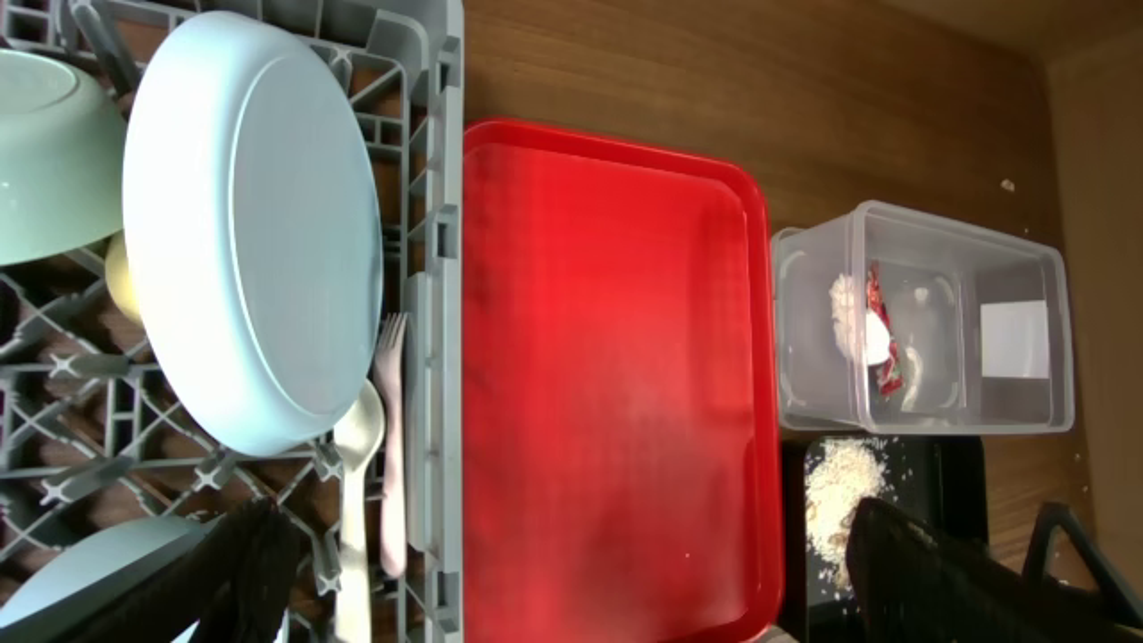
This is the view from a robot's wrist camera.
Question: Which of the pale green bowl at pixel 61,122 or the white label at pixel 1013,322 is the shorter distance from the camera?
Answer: The pale green bowl

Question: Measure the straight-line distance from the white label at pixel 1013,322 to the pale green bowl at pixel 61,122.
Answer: 75.6 centimeters

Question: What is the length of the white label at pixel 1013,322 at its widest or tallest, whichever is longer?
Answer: 7.7 centimeters

